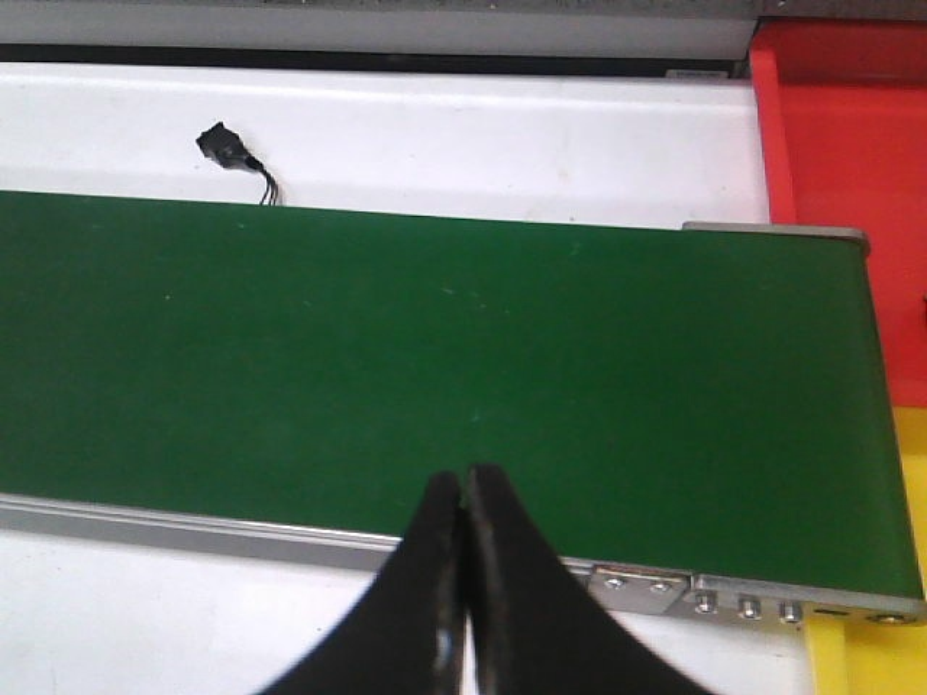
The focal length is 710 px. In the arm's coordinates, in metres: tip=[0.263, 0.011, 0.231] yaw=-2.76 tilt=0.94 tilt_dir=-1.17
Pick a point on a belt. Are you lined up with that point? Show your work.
Belt: pixel (433, 364)
Going straight down, the gripper lands at: (490, 669)
Gap right in the image ~ -0.020 m
Gap up in the image ~ 0.112 m
Image right, in the arm's axes = (cos(yaw), sin(yaw)) = (cos(-2.76), sin(-2.76)) = (-0.928, -0.372)
Image up, in the arm's axes = (-sin(yaw), cos(yaw)) = (0.372, -0.928)
Move = gap right * image right + gap up * image up = -0.020 * (-0.928, -0.372) + 0.112 * (0.372, -0.928) = (0.060, -0.096) m
New position = tip + move = (0.263, 0.011) + (0.060, -0.096) = (0.323, -0.085) m
Length of the move = sqrt(0.060**2 + (-0.096)**2) = 0.113 m
Lined up (within 0.02 m)? 0.113 >= 0.02, so no
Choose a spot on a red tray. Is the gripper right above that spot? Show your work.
Red tray: pixel (849, 131)
Going straight down, the gripper lands at: (490, 669)
Gap right in the image ~ 0.219 m
Gap up in the image ~ 0.293 m
Image right, in the arm's axes = (cos(yaw), sin(yaw)) = (cos(-2.76), sin(-2.76)) = (-0.928, -0.372)
Image up, in the arm's axes = (-sin(yaw), cos(yaw)) = (0.372, -0.928)
Move = gap right * image right + gap up * image up = 0.219 * (-0.928, -0.372) + 0.293 * (0.372, -0.928) = (-0.094, -0.353) m
New position = tip + move = (0.263, 0.011) + (-0.094, -0.353) = (0.169, -0.342) m
Length of the move = sqrt((-0.094)**2 + (-0.353)**2) = 0.365 m
Lined up (within 0.02 m)? 0.365 >= 0.02, so no
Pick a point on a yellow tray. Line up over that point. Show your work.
Yellow tray: pixel (878, 666)
Going straight down, the gripper lands at: (490, 669)
Gap right in the image ~ 0.154 m
Gap up in the image ~ 0.008 m
Image right, in the arm's axes = (cos(yaw), sin(yaw)) = (cos(-2.76), sin(-2.76)) = (-0.928, -0.372)
Image up, in the arm's axes = (-sin(yaw), cos(yaw)) = (0.372, -0.928)
Move = gap right * image right + gap up * image up = 0.154 * (-0.928, -0.372) + 0.008 * (0.372, -0.928) = (-0.140, -0.065) m
New position = tip + move = (0.263, 0.011) + (-0.140, -0.065) = (0.123, -0.054) m
Length of the move = sqrt((-0.140)**2 + (-0.065)**2) = 0.154 m
Lined up to begin with (within 0.02 m)? 0.154 >= 0.02, so no
